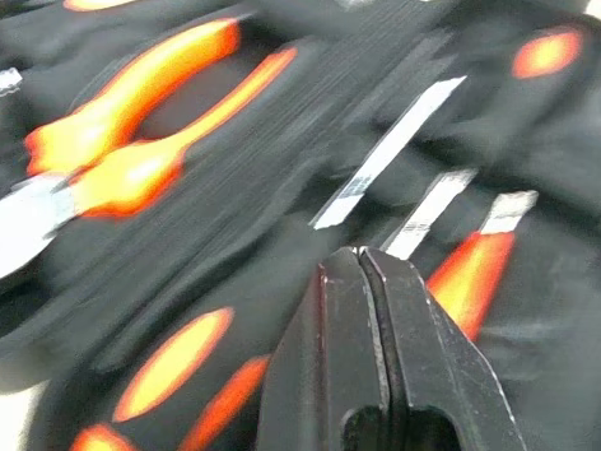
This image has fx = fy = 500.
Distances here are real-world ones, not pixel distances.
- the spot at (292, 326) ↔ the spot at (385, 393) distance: 2.0 cm.
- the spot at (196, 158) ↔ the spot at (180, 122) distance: 2.2 cm.
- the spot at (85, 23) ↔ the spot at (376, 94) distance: 10.8 cm.
